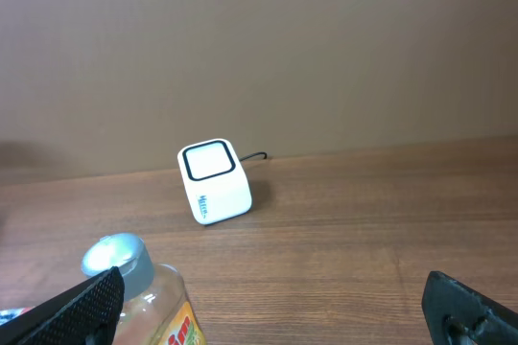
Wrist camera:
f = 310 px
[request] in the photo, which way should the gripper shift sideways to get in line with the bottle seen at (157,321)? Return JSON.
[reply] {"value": "left"}
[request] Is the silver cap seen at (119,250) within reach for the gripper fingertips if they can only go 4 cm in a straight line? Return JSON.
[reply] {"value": false}
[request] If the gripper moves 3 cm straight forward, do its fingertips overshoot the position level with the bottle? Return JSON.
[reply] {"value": false}
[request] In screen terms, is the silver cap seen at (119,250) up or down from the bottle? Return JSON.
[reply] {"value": "up"}
